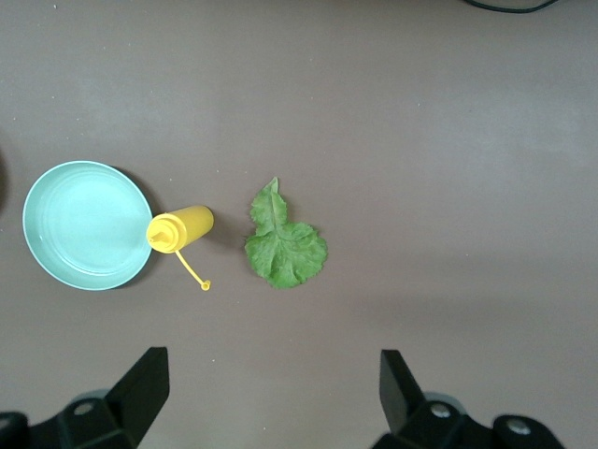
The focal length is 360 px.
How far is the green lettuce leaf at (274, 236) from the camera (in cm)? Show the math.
Physical size: about 14.2 cm
Edge pixels: (251, 205), (306, 278)
Apparent size = sqrt((306 - 251)^2 + (278 - 205)^2) = 91 px
Distance = focal length * physical size / apparent size = 360 * 14.2 / 91 = 56.2 cm
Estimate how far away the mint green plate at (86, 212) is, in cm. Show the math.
Physical size: about 19.7 cm
Edge pixels: (87, 161), (87, 289)
Apparent size = 289 - 161 = 128 px
Distance = focal length * physical size / apparent size = 360 * 19.7 / 128 = 55.4 cm
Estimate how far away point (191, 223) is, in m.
0.456
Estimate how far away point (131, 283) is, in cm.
58.1
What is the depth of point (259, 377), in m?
0.605
